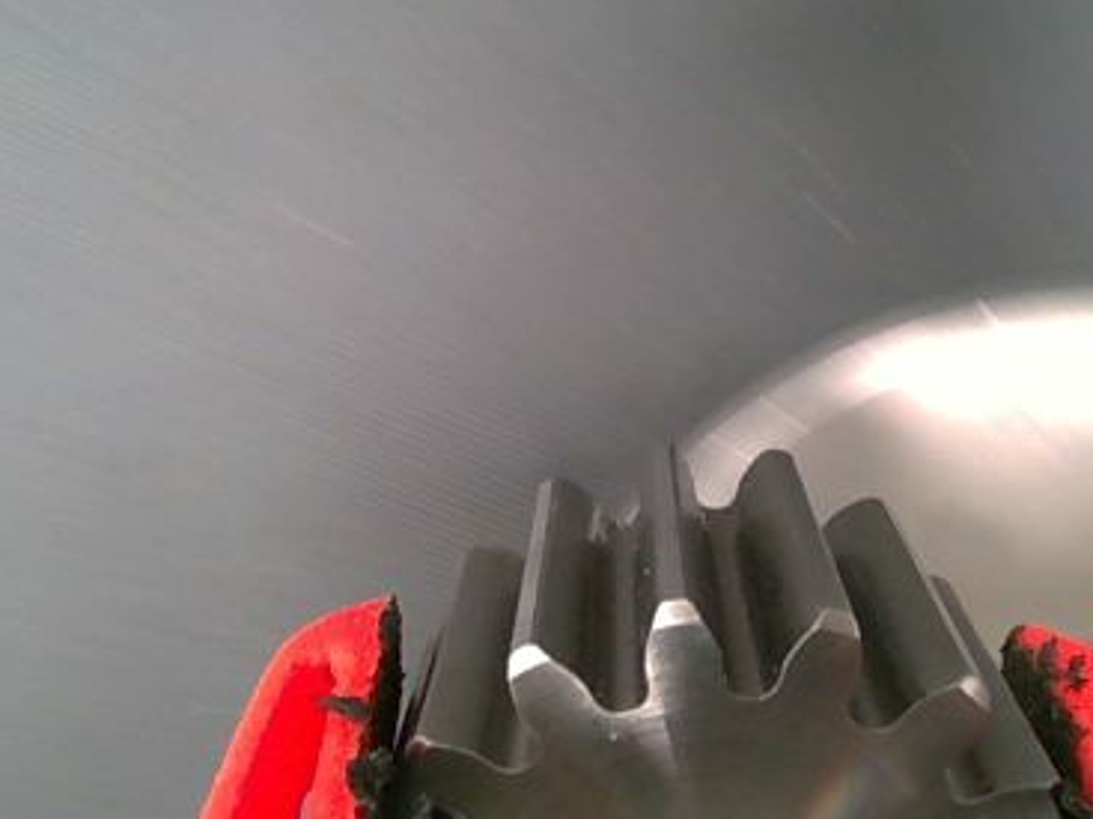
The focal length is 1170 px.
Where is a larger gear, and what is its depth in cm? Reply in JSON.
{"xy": [725, 763], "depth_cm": 7.5}
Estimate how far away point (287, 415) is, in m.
0.15
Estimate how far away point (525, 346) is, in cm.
14.5
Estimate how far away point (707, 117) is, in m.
0.14
